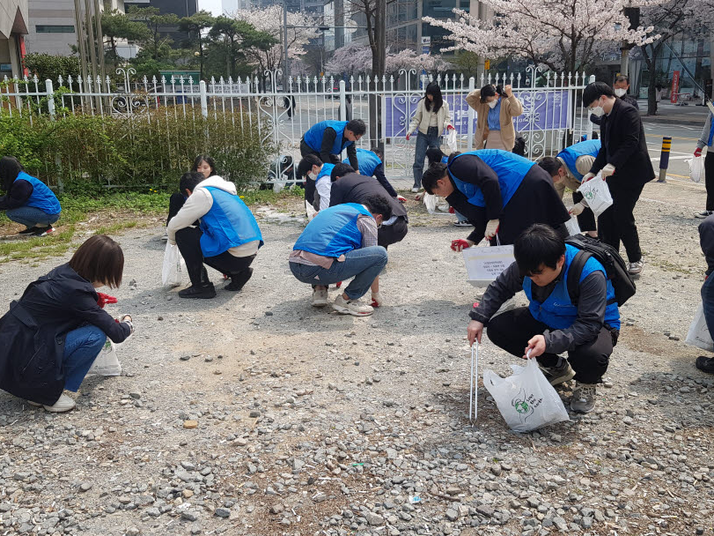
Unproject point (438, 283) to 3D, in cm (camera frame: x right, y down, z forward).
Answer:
(78, 15, 633)

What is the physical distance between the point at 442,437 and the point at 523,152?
7635mm

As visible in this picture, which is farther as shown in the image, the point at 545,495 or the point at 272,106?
the point at 272,106

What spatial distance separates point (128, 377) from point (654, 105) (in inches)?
1351

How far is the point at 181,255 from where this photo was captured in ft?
19.6

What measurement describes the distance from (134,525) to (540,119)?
1063cm

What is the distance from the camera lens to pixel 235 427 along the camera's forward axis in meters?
3.73

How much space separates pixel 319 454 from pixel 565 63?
767 inches

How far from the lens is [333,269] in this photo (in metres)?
5.27

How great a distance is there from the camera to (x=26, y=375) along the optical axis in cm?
374

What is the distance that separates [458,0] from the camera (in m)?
62.9

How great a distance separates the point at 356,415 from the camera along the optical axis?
3.83m

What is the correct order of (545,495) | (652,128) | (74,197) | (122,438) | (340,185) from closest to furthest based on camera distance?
(545,495) → (122,438) → (340,185) → (74,197) → (652,128)

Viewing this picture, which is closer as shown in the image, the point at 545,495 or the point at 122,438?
the point at 545,495

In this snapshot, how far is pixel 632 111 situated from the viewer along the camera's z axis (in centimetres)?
588

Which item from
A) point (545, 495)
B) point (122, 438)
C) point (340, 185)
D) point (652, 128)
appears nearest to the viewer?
point (545, 495)

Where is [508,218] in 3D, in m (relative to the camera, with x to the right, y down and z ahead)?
(1.16, -0.38, 5.12)

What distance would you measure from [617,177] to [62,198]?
7732 millimetres

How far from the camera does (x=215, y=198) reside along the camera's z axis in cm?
567

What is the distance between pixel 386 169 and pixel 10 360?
383 inches

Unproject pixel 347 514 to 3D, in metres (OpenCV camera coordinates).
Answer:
(-0.04, 1.08, 2.96)

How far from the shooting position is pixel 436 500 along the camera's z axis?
3039 mm

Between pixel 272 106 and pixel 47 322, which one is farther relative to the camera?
pixel 272 106
